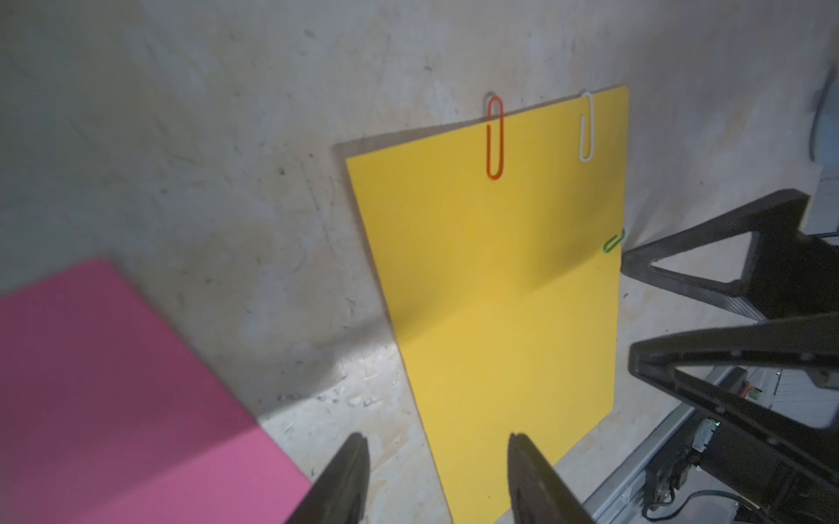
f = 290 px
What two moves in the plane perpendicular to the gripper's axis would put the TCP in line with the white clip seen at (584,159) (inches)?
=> 2.9 in to the right, 2.8 in up
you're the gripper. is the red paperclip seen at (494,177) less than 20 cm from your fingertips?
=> yep
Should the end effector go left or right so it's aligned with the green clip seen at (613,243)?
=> right
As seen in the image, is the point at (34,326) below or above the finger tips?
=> above
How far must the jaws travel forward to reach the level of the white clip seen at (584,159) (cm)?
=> 8.5 cm
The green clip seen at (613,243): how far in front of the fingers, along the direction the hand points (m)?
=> 0.096 m
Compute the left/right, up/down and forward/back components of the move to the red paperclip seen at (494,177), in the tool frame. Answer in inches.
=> 1.0 in to the right, 2.7 in up, 2.3 in forward
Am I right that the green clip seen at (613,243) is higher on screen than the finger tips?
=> yep
